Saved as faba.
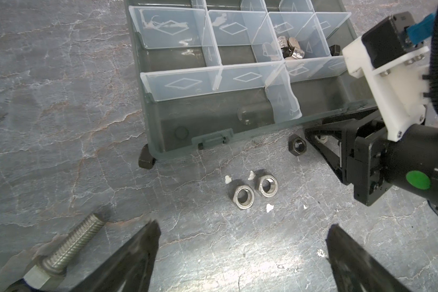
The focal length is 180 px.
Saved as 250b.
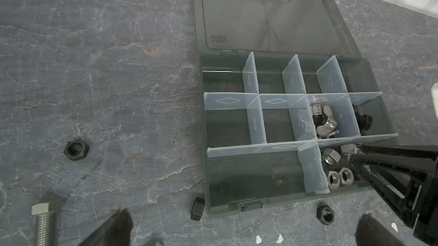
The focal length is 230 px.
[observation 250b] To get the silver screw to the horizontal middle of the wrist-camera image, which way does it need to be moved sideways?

Right

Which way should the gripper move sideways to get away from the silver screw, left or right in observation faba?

Right

